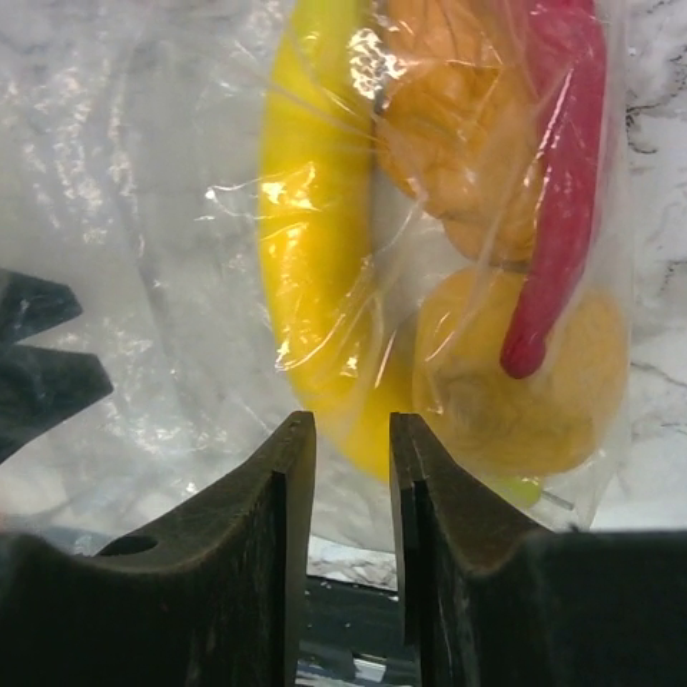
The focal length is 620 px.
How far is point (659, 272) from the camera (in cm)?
18.1
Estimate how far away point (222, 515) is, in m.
0.084
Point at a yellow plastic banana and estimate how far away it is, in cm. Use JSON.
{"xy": [349, 379], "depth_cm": 17.9}
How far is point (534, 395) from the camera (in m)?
0.161
